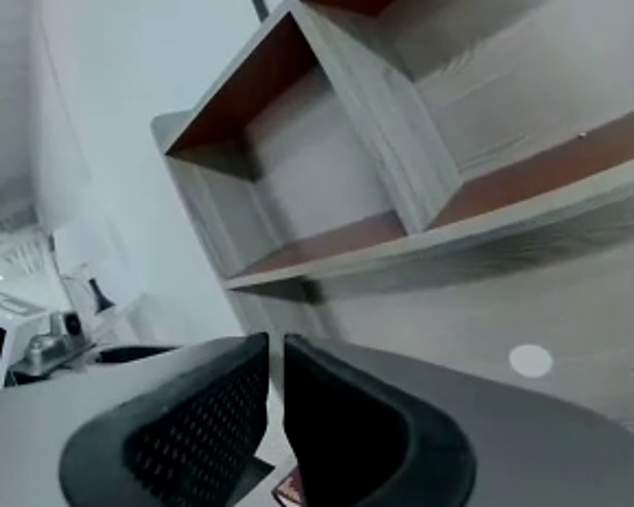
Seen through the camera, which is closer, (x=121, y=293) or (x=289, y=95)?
(x=289, y=95)

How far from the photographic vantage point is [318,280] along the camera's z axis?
53.1 centimetres

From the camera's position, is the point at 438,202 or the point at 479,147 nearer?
the point at 438,202

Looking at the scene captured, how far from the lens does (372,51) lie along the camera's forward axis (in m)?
0.27

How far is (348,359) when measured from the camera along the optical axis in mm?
94

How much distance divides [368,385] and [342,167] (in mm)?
365

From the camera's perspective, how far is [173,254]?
85.1cm

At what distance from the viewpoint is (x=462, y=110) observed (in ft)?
0.97

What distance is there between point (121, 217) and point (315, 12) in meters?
1.09

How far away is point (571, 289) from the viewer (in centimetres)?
30.8

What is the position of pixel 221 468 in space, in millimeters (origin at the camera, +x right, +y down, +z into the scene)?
(-24, 60, 85)

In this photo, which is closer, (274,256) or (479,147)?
(479,147)

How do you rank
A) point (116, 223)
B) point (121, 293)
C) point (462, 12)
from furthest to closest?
point (121, 293) → point (116, 223) → point (462, 12)

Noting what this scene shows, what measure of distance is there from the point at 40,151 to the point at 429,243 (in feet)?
9.37

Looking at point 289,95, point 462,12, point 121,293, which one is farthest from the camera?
point 121,293

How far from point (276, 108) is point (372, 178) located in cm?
17.6

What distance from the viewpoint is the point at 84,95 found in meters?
0.92

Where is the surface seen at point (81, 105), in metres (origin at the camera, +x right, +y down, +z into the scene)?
(-0.881, -0.521, 0.966)

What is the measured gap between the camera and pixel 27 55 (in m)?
1.48

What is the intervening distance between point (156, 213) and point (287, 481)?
2.287ft

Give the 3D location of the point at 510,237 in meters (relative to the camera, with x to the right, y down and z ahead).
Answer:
(0.201, -0.011, 0.326)

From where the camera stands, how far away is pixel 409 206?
0.24 m

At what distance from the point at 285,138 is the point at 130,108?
55.5 centimetres
